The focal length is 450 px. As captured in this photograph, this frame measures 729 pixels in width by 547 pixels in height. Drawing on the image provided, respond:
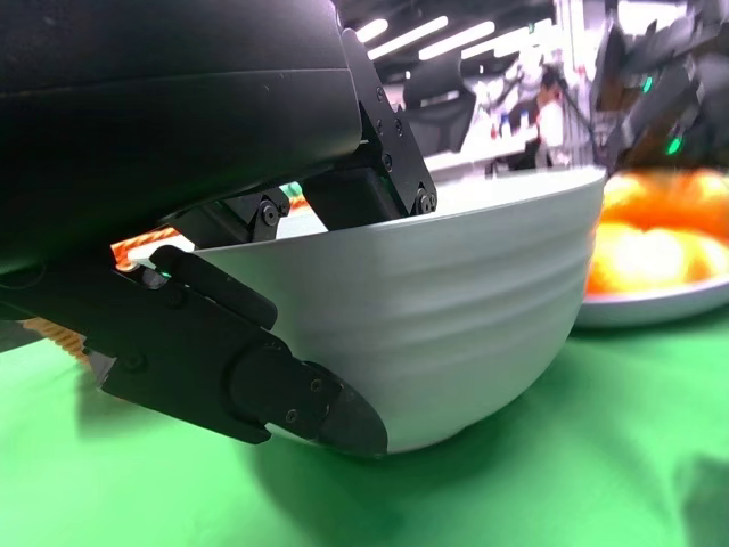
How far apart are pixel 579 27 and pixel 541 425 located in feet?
9.559

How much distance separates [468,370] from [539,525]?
6.9 centimetres

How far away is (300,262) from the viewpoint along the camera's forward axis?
94mm

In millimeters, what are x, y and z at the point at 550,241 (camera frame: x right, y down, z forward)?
(43, -8, 107)

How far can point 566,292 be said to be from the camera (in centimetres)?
14.6

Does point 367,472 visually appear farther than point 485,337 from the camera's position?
Yes

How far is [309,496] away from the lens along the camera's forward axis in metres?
0.175

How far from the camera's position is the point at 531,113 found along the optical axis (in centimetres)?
275.1

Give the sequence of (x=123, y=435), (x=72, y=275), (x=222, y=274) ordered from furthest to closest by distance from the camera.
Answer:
(x=123, y=435), (x=222, y=274), (x=72, y=275)

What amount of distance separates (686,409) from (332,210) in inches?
6.55

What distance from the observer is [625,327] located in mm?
248

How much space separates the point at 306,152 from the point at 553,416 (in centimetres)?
17.0

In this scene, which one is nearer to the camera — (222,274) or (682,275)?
(222,274)

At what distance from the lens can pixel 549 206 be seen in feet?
0.334

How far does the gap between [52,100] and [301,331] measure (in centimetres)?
6.7

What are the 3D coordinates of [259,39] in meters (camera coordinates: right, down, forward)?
(-0.016, -0.033, 0.061)

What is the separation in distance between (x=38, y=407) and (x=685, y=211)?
0.439 meters

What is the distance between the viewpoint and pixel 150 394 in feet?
0.228

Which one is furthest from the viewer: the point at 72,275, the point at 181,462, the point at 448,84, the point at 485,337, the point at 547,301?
the point at 448,84

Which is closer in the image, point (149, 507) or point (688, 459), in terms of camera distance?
point (688, 459)

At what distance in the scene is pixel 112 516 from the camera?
0.186m

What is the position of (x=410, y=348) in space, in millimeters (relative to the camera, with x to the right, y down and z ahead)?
(9, 17, 102)

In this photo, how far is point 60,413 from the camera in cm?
28.9
